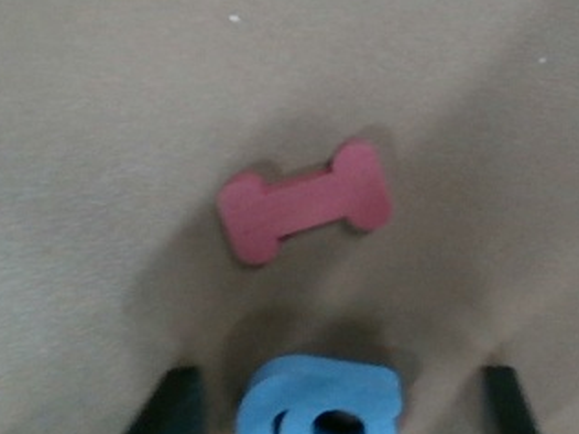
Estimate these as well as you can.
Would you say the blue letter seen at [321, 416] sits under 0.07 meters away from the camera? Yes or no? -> No.
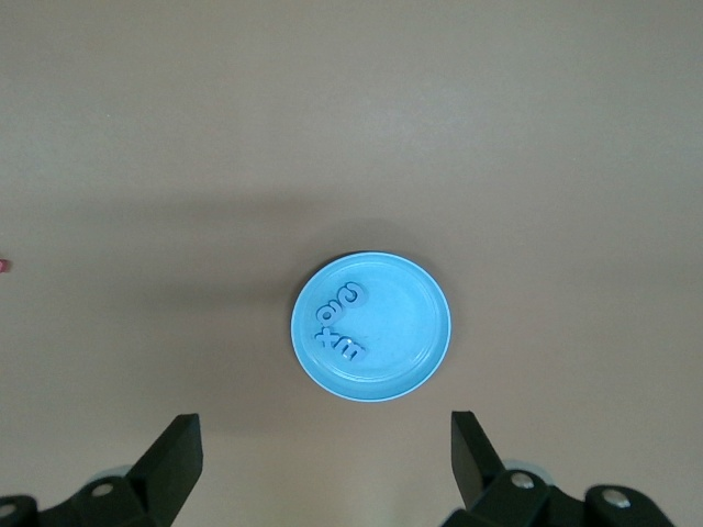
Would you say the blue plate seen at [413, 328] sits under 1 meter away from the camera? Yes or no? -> Yes.
